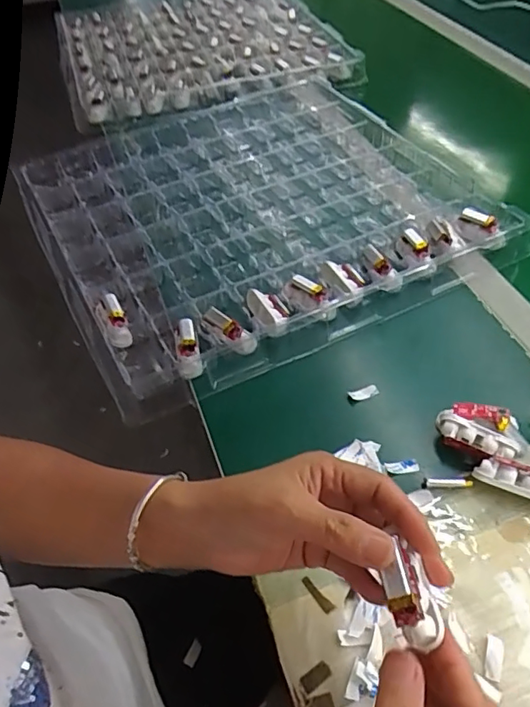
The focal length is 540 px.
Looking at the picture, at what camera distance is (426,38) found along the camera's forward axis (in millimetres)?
1233

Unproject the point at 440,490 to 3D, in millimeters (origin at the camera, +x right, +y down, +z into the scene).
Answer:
(134, 105, 404)

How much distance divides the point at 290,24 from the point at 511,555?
108.1 cm

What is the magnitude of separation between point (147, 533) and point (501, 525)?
25.2 centimetres

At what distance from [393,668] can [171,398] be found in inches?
11.60

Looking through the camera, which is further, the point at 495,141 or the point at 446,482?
the point at 495,141

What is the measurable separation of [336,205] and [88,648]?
0.525m

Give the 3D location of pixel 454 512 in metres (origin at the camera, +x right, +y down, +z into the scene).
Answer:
(0.143, 0.120, 0.395)

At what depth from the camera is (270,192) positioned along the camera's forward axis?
27.61 inches

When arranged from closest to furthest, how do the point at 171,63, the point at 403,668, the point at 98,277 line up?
the point at 403,668 < the point at 98,277 < the point at 171,63

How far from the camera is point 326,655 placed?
0.328 m

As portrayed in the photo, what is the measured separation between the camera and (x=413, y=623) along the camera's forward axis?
0.815 feet

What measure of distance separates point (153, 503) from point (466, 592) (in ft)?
0.707

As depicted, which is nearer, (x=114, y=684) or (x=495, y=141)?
(x=114, y=684)

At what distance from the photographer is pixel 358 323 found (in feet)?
1.754

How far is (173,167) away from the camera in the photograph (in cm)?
76.3

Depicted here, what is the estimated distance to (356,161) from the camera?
2.437 feet

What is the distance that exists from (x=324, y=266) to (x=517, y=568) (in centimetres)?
34.1

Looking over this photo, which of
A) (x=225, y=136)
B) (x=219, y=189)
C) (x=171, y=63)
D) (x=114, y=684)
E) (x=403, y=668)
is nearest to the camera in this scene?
(x=403, y=668)

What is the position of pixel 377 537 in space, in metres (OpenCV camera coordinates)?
(0.057, 0.093, 0.265)

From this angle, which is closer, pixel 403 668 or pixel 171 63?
pixel 403 668

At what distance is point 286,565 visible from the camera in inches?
12.69

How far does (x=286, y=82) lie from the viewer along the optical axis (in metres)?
0.933
